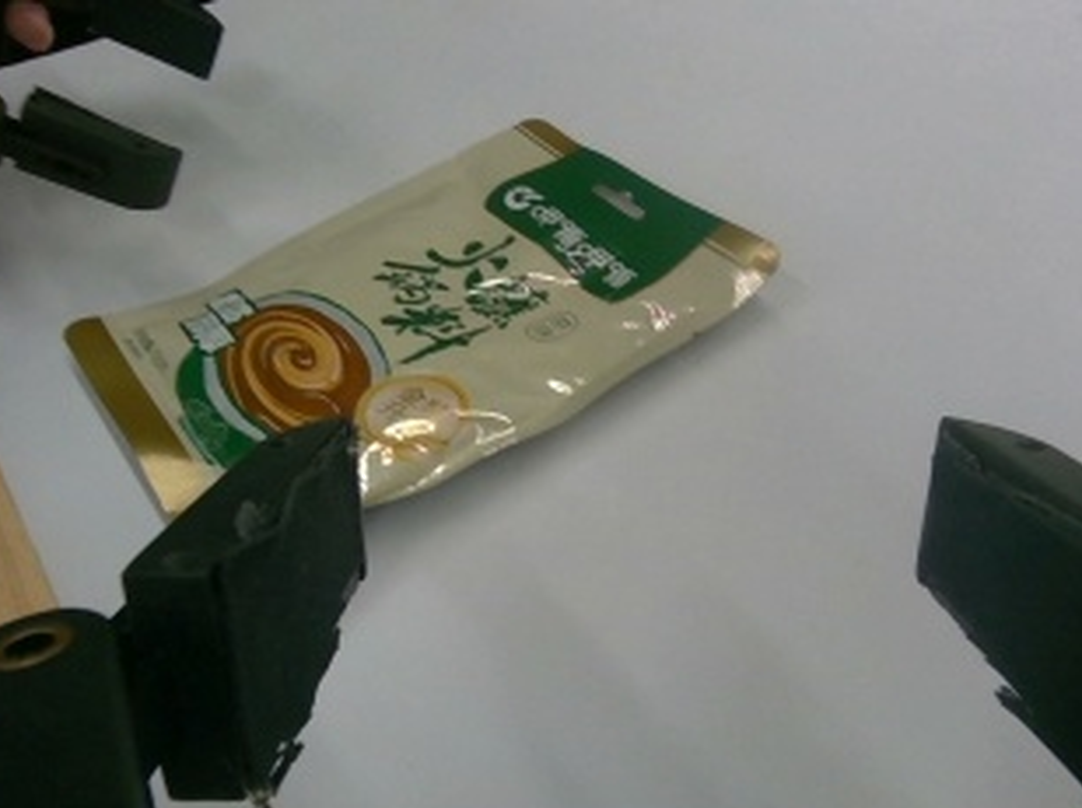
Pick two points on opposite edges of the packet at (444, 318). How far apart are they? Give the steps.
Real span ≈ 18.3 cm
Opposite edges: (138, 455), (694, 207)
Span in the image = √((694 - 138)² + (455 - 207)²) = 609 px
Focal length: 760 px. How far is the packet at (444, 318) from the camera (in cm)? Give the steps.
Depth = focal length · real span / span in the image = 760 · 18.3 / 609 = 22.8 cm
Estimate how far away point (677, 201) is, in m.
0.257
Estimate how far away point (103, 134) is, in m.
0.211
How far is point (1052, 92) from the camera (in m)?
0.307
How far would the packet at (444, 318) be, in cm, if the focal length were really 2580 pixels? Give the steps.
Depth = focal length · real span / span in the image = 2580 · 18.3 / 609 = 77.5 cm
